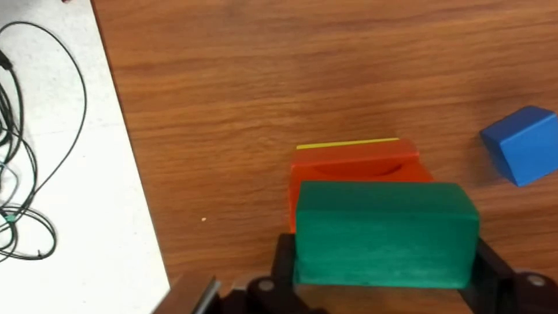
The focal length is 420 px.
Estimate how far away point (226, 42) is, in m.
0.24
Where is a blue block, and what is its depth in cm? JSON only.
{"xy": [525, 141], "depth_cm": 22.0}
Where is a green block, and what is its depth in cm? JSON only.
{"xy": [386, 233], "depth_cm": 14.2}
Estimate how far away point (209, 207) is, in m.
0.27
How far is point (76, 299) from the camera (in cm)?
120.9
